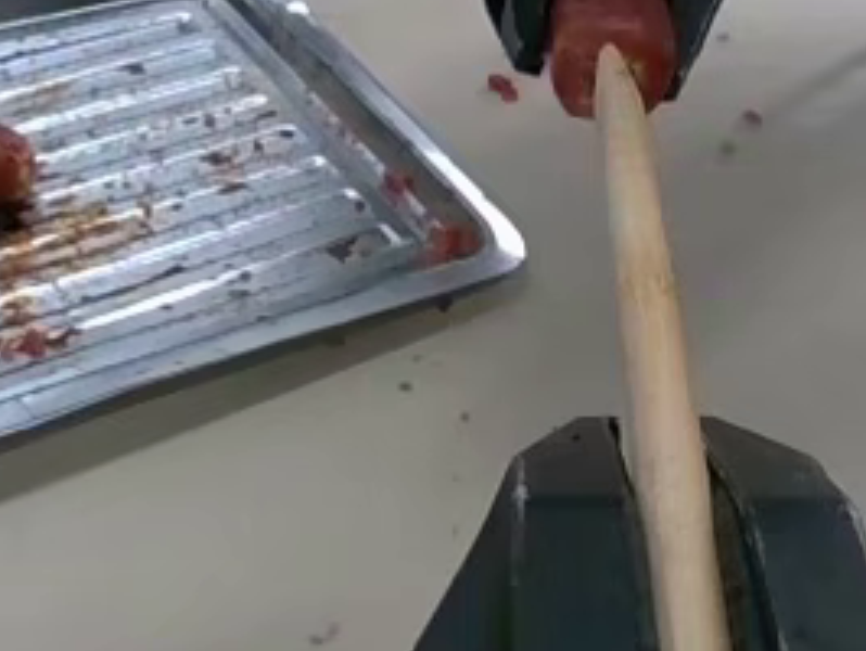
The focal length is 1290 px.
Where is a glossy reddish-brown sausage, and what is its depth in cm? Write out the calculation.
Pixel: (603, 1)
Edge pixels: (551, 0), (665, 0)
Size in pixels = 665 − 551 = 114 px
Physical size ≈ 1.5 cm
Depth = focal length × physical size ÷ size in pixels = 1290 × 1.5 ÷ 114 = 17.0 cm
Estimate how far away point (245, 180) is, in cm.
27.6
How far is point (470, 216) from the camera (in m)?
0.271
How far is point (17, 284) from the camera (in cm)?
24.0
